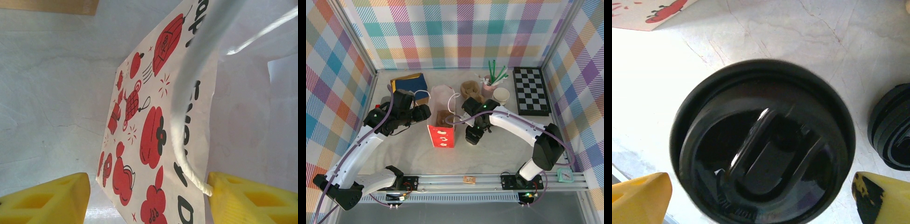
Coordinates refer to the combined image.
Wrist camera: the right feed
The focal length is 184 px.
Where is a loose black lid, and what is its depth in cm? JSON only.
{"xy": [891, 128], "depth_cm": 16.0}
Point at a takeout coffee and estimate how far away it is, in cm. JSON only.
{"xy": [765, 144], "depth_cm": 8.4}
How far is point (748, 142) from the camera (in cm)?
8.3
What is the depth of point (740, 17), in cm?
16.5
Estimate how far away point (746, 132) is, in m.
0.08
